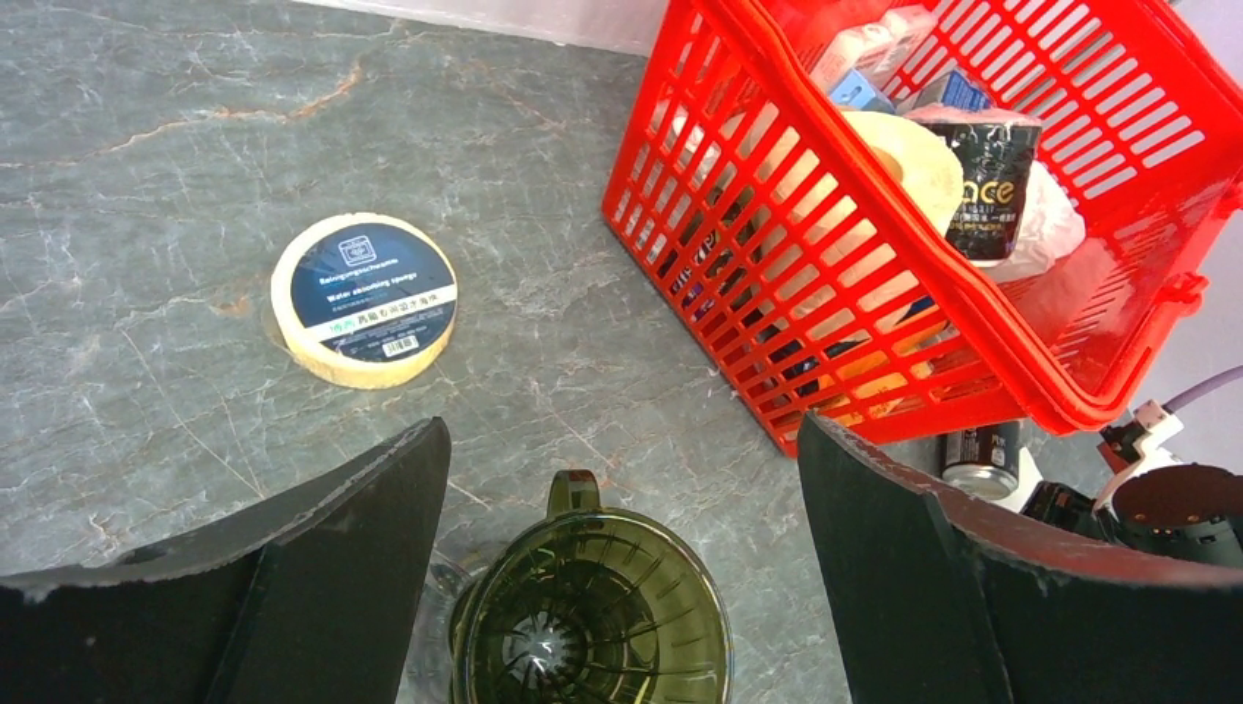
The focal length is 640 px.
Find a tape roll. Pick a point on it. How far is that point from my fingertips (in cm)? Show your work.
Where the fingertips would meet: pixel (624, 433), depth ≈ 14.9 cm
Tape roll: pixel (364, 279), depth ≈ 38.5 cm
Forward = object depth − fingertip depth = 38.5 − 14.9 = 23.6 cm
Right of the fingertips ≈ -16.1 cm
Down from the fingertips ≈ -6.4 cm
Total distance = √(forward² + right² + down²) = √(23.6² + (-16.1)² + (-6.4)²) = 29.3 cm
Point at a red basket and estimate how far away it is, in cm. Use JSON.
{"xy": [1038, 345], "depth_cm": 27.6}
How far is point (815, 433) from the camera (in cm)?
13.6
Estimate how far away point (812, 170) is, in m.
0.329
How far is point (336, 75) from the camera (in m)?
0.481
